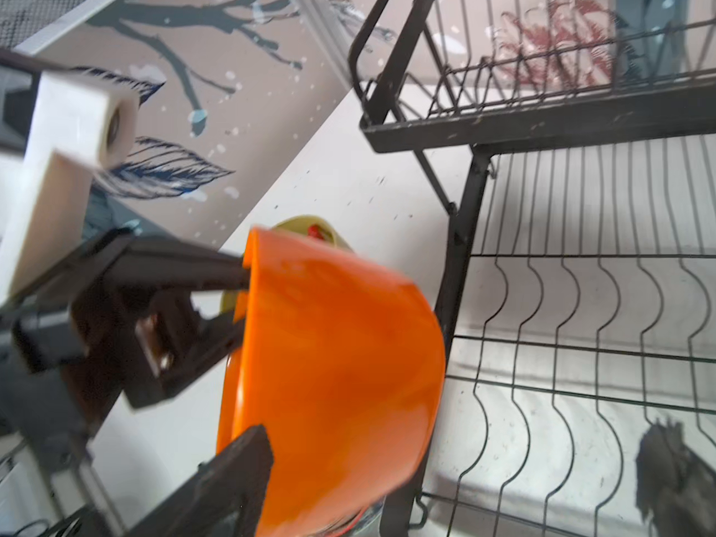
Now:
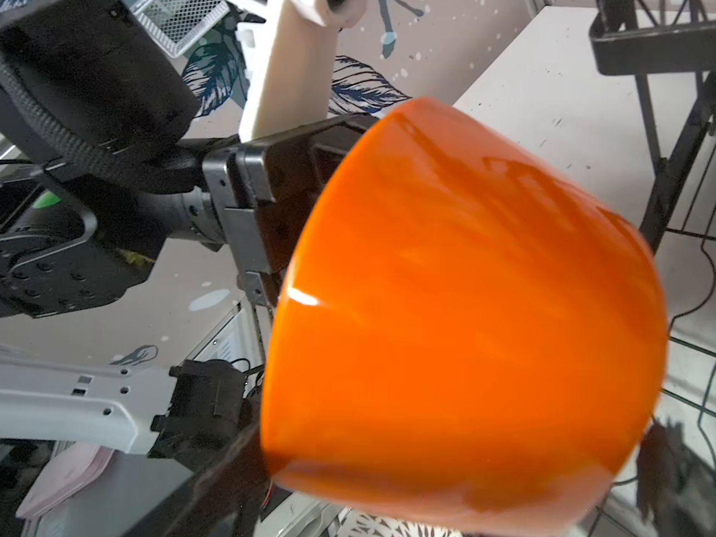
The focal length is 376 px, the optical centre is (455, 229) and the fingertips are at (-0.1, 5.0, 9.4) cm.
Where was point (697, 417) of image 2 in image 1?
[510, 393]
